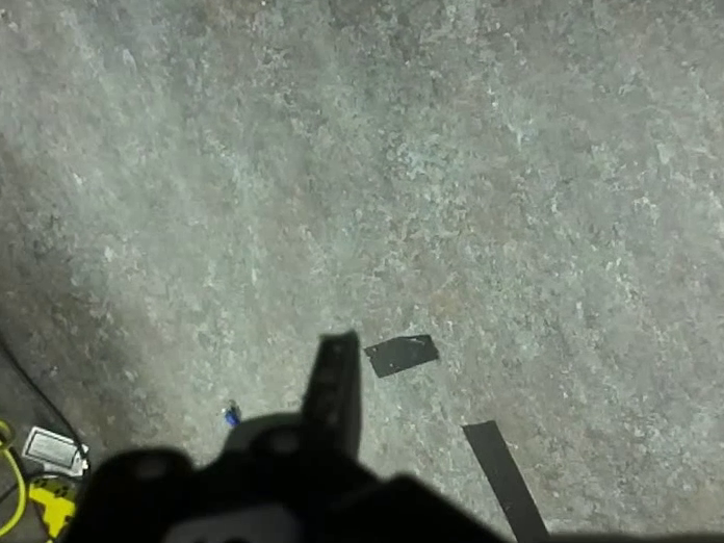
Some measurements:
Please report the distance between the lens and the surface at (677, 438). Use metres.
It's 1.005 metres away.

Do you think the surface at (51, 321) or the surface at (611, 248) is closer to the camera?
The surface at (611, 248) is nearer.

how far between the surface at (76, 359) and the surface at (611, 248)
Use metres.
Close to 0.866 metres.

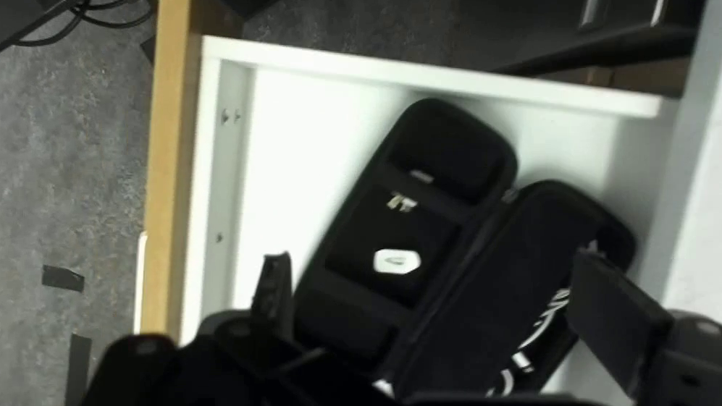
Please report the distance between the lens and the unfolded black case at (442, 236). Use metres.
It's 0.451 metres away.

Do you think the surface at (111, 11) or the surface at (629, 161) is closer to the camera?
The surface at (629, 161) is nearer.

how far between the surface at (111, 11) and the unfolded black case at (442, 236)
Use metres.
Close to 1.005 metres.

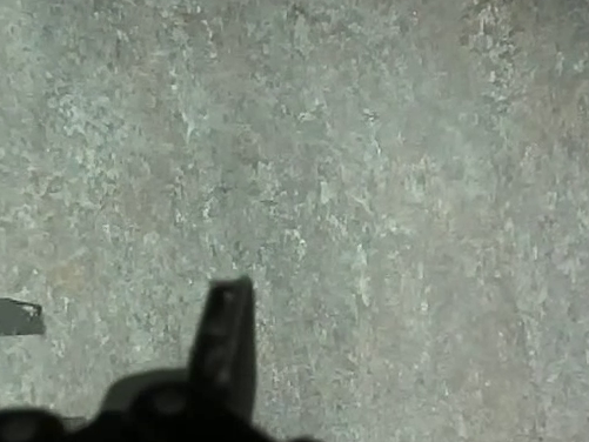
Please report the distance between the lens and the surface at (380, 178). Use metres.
It's 0.952 metres away.

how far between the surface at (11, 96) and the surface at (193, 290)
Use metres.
Close to 0.310 metres.

